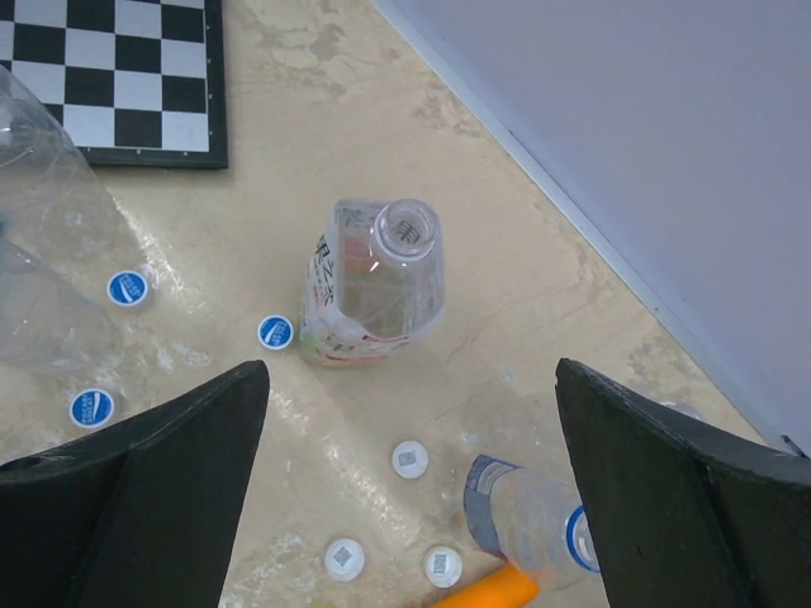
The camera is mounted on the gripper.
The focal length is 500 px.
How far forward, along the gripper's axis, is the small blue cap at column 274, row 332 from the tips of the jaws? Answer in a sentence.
The fingertips would draw even with the small blue cap at column 274, row 332 after a forward move of 16.6cm.
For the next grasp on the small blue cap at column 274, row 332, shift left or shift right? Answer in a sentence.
Relative to my fingers, the small blue cap at column 274, row 332 is on my left.
